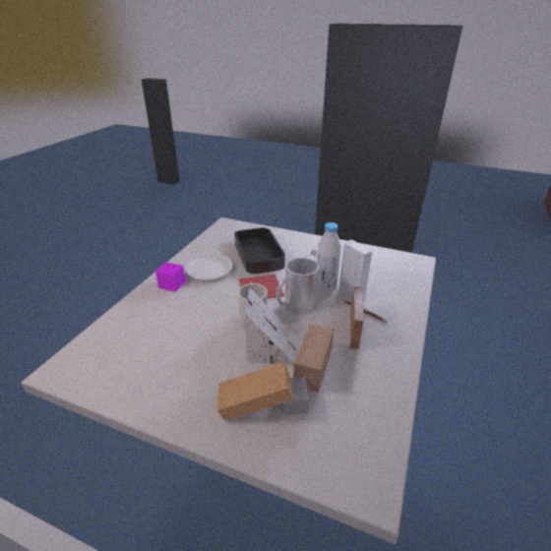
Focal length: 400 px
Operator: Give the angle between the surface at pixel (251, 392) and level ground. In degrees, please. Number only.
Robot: 20
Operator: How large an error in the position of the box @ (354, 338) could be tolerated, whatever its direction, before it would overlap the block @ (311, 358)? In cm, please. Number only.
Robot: 4.2
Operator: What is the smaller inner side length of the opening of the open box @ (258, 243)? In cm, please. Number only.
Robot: 10.3
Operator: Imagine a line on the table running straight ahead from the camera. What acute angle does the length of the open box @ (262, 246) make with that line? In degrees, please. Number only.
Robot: 17
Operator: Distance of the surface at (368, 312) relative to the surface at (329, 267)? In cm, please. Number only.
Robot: 14.9
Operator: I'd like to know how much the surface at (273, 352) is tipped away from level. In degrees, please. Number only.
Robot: 90
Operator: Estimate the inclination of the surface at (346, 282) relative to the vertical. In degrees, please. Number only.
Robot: 0
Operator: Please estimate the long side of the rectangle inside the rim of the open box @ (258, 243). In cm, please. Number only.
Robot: 19.0
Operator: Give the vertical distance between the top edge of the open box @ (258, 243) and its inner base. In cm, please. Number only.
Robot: 3.2
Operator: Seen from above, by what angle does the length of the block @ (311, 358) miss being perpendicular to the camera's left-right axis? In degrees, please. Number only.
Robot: 18
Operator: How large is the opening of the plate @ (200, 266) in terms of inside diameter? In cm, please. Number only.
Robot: 12.6
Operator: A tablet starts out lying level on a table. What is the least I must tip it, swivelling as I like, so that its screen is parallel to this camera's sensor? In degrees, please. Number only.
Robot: 57
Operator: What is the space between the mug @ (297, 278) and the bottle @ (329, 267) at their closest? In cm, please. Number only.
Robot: 4.3
